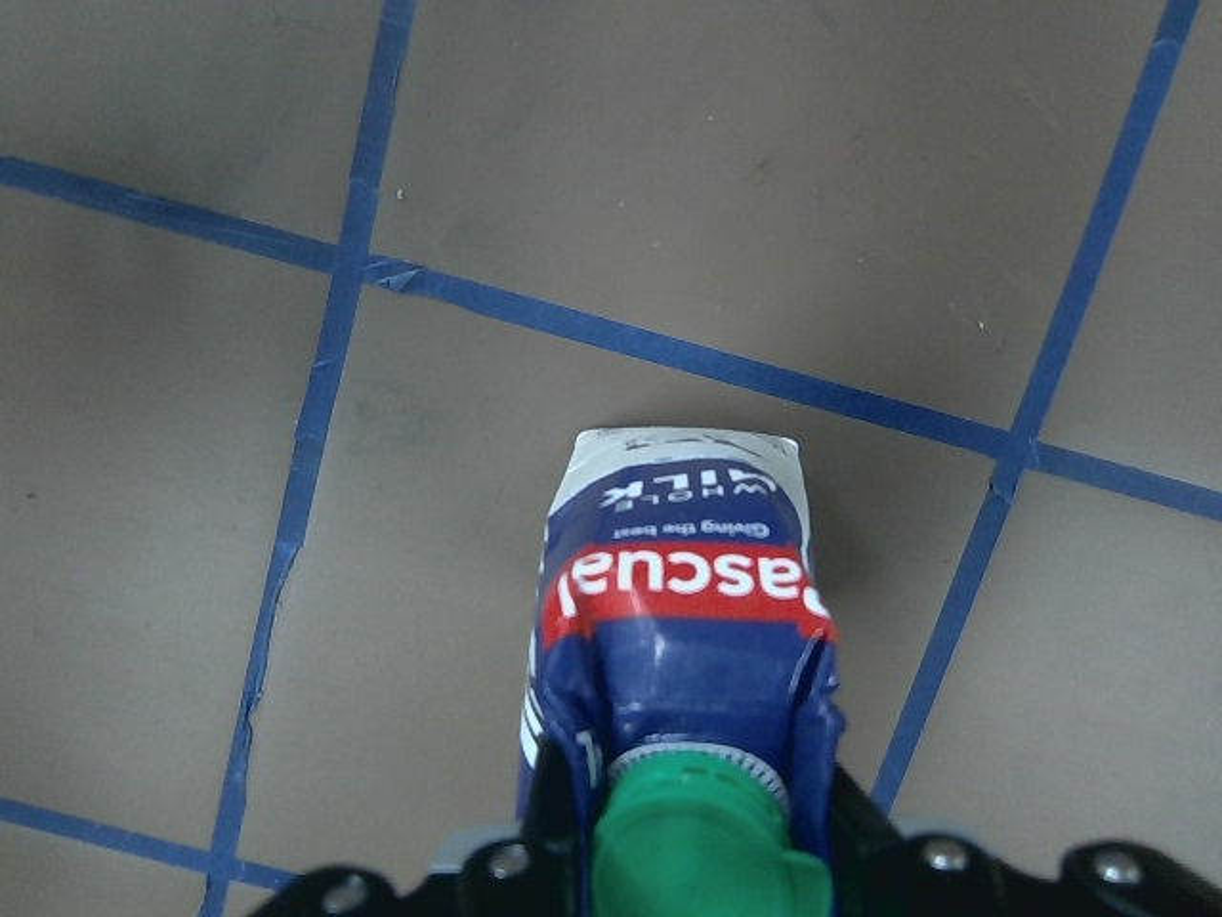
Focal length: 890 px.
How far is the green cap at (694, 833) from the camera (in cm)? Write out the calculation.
Physical size: about 2.9 cm
Opposite edges: (594, 833), (787, 833)
Size in the image = 787 - 594 = 193 px
Distance from the camera = focal length * physical size / size in the image = 890 * 2.9 / 193 = 13.4 cm
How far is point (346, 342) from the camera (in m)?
0.30
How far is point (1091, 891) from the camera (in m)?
0.10
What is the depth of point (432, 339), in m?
0.30
